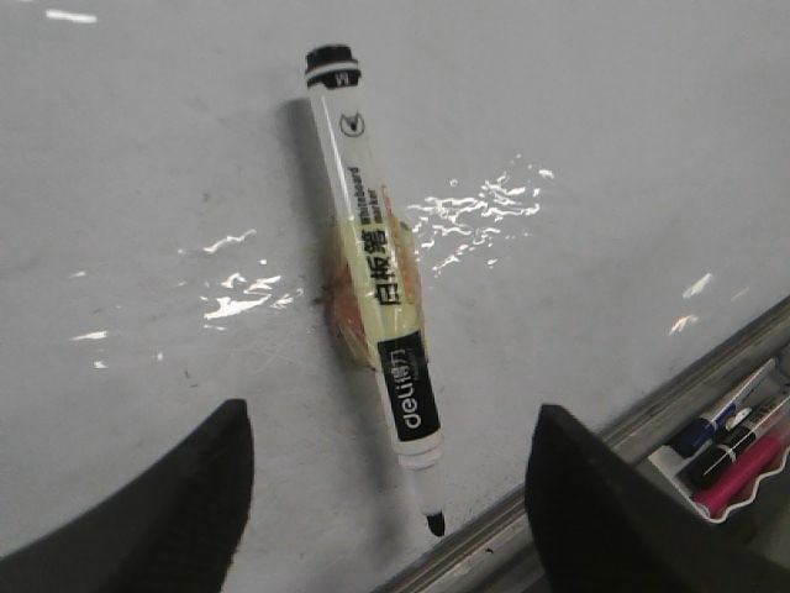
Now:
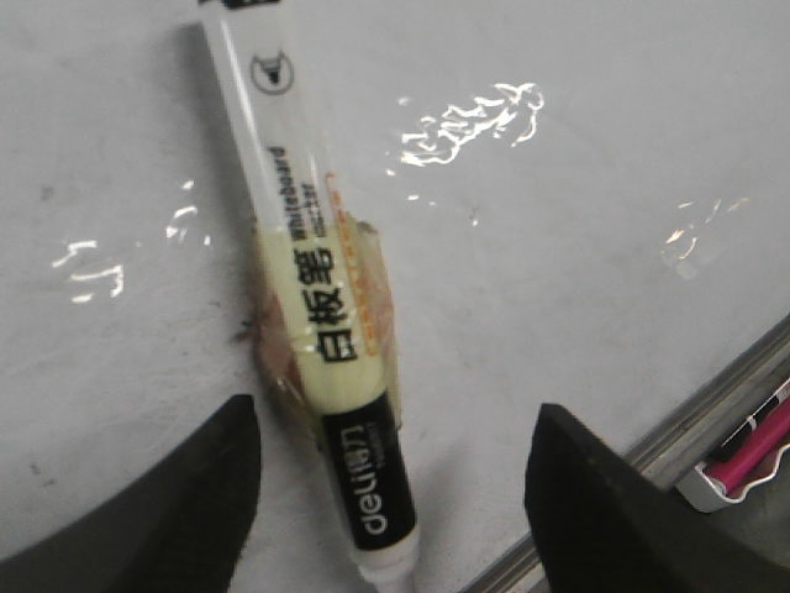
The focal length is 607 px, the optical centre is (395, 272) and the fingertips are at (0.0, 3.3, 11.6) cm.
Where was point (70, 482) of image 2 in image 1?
[207, 387]
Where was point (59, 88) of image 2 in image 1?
[217, 135]
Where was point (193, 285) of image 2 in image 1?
[288, 263]
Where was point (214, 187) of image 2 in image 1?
[303, 200]
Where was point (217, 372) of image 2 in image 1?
[302, 323]
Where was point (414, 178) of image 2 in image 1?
[439, 215]
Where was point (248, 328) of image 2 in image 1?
[322, 295]
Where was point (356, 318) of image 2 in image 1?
[400, 277]
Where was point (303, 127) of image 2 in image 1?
[369, 157]
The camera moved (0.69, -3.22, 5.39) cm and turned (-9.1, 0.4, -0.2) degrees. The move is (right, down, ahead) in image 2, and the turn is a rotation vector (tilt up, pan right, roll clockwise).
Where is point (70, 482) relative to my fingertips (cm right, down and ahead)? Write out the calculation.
In image 1: (207, 387)
Lens distortion: small
Corrected for the turn = (207, 387) rotated by (9.1, -0.4, 0.2) degrees = (205, 289)
Shift in y = 289 - 482 = -193 px
Pixels from centre = 289 - 272 = 17 px
Depth = (focal length * move down - pixels from centre * move ahead) / shift = (607 * (-3.22) - 17 * 5.39) / (-193) = (-1954.54 - 91.63) / (-193) = -2046.17 / (-193) = 10.6 cm
Right of the camera = (x - centre x) * depth / focal length = (70 - 395) * 10.6 / 607 = -5.7 cm
Down from the camera = (y - centre y) * depth / focal length = (482 - 272) * 10.6 / 607 = 3.7 cm
Offset = (right, down, depth) - fingertips = (-5.7, 3.7, 10.6) - (0.0, 3.3, 11.6) = (-5.7, 0.4, -1.0) cm
Between the fingers? no
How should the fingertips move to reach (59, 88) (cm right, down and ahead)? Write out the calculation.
In image 1: (217, 135)
Lens distortion: small
Corrected for the turn = (217, 135) rotated by (9.1, -0.4, 0.2) degrees = (204, 28)
Shift in x = 204 - 59 = 145 px
Pixels from centre = 204 - 395 = -191 px
Depth = (focal length * move right - pixels from centre * move ahead) / shift = (607 * 0.69 - (-191) * 5.39) / 145 = (418.83 - (-1029.49)) / 145 = 1448.32 / 145 = 10.0 cm
Right of the camera = (x - centre x) * depth / focal length = (59 - 395) * 10.0 / 607 = -5.5 cm
Down from the camera = (y - centre y) * depth / focal length = (88 - 272) * 10.0 / 607 = -3.0 cm
Offset = (right, down, depth) - fingertips = (-5.5, -3.0, 10.0) - (0.0, 3.3, 11.6) = (-5.5, -6.3, -1.6) cm
Between the fingers? no
